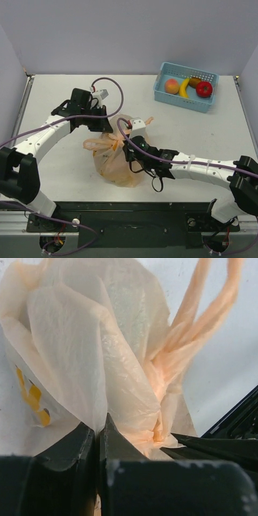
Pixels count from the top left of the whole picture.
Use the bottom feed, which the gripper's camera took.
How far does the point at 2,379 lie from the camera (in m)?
0.234

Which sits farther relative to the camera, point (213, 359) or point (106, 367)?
point (213, 359)

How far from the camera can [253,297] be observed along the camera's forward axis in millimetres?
478

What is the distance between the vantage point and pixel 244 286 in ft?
1.482

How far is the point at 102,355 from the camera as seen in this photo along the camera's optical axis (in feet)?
0.458

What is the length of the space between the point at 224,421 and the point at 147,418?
38.9 cm

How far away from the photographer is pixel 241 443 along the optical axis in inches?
7.63

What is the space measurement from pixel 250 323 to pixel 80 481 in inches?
20.29

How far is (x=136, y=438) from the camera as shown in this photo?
0.548ft

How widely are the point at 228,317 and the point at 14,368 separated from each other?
38.2cm

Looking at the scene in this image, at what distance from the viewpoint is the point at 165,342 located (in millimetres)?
184

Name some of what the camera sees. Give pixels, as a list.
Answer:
- film (99, 426)

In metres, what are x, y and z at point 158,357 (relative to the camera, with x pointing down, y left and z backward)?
(-0.023, -0.023, -0.186)

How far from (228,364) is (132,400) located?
14.85 inches

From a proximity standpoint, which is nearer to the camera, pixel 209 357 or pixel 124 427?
pixel 124 427

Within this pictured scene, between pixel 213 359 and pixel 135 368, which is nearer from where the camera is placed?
pixel 135 368

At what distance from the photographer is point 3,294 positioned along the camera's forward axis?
0.214m

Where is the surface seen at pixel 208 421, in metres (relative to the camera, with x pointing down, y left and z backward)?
(0.068, -0.155, -0.469)
